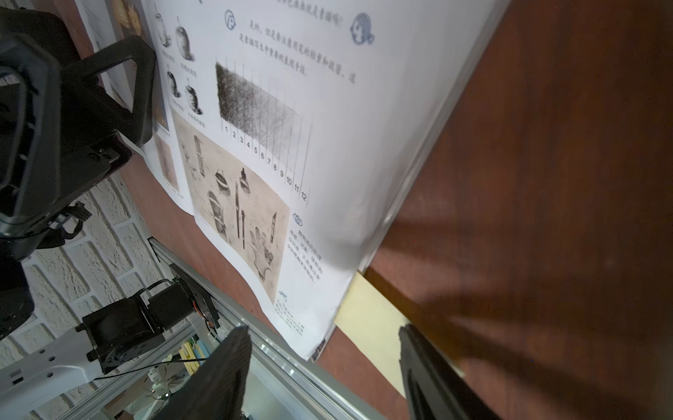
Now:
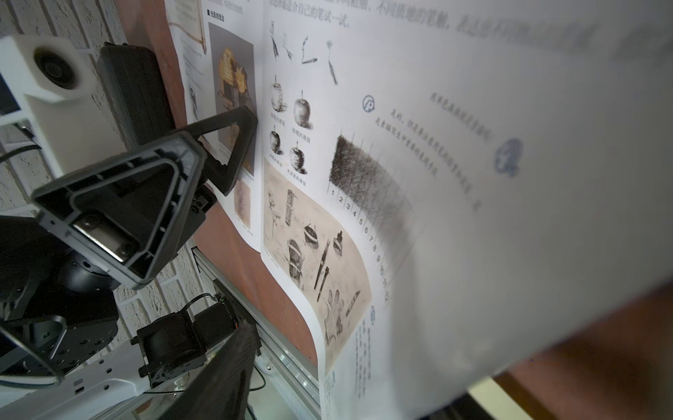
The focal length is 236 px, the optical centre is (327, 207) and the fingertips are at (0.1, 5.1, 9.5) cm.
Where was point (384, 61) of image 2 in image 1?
out of view
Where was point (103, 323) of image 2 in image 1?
[8, 295]
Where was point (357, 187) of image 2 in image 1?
[243, 115]
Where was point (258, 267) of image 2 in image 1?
[197, 234]
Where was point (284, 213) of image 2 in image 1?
[197, 164]
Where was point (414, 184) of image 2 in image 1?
[289, 90]
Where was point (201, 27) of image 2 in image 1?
out of view
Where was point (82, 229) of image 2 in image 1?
out of view
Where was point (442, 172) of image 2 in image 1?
[309, 66]
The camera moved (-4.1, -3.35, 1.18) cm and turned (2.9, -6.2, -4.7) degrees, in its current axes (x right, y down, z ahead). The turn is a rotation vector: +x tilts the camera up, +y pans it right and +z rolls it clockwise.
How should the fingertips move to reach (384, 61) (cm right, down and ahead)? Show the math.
In image 1: out of view, so can't triangulate
Depth: about 8.9 cm
Right of the camera: about 2.1 cm
Down from the camera: about -5.1 cm
Offset = (right, down, depth) - fingertips = (2.1, -5.1, 8.9) - (0.1, 5.1, 9.5) = (2.0, -10.2, -0.6) cm
If I closed now, would that point be between the fingertips? no
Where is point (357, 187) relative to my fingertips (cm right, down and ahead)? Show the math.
In image 1: (243, 115)
Lens distortion: small
Without the rotation = (243, 115) rotated by (-2.9, 6.2, 4.7) degrees = (279, 126)
Parallax in x = 279 - 357 = -78 px
Pixels from centre = 279 - 327 = -48 px
Depth = (focal length * move right - pixels from centre * move ahead) / parallax = (236 * (-4.1) - (-48) * 1.18) / (-78) = (-967.6 - (-56.64)) / (-78) = -910.96 / (-78) = 11.7 cm
Right of the camera = (x - centre x) * depth / focal length = (357 - 327) * 11.7 / 236 = 1.5 cm
Down from the camera = (y - centre y) * depth / focal length = (187 - 207) * 11.7 / 236 = -1.0 cm
Offset = (right, down, depth) - fingertips = (1.5, -1.0, 11.7) - (0.1, 5.1, 9.5) = (1.4, -6.1, 2.2) cm
If I closed now, would that point be between the fingertips? no
